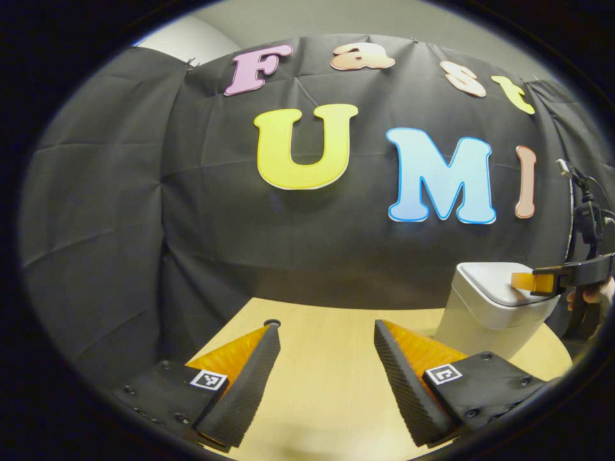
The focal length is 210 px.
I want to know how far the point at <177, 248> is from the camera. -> around 29.6 in
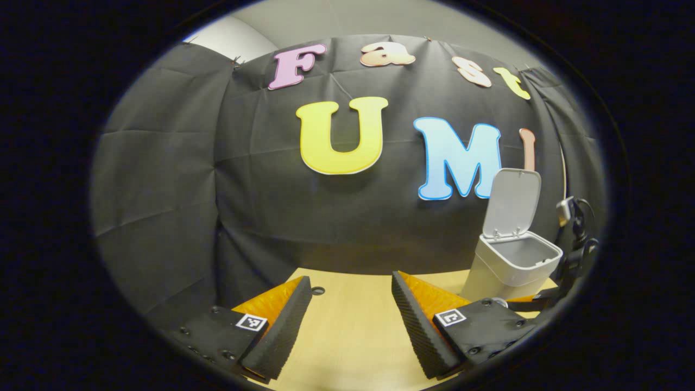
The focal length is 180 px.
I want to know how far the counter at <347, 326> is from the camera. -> around 15.1 in
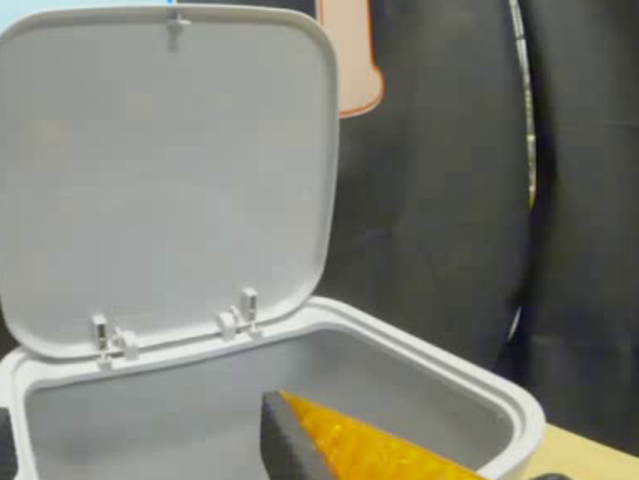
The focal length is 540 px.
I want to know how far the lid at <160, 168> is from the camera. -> around 10.4 in
